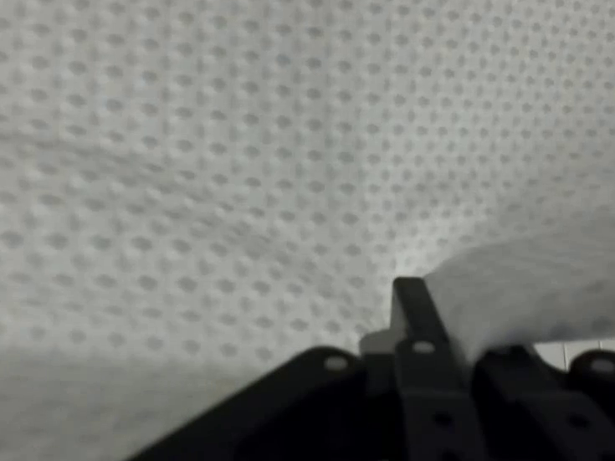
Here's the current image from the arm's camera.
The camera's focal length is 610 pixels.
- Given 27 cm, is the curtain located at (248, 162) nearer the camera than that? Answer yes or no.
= yes
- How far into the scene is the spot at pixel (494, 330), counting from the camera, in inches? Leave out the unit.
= 5.3
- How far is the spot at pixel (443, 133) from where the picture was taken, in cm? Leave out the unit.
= 22.0
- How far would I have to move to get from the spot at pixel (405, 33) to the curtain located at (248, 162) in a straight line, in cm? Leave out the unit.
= 7.4
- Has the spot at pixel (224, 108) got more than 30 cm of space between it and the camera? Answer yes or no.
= no
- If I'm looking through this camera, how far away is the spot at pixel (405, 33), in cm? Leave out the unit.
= 22.1
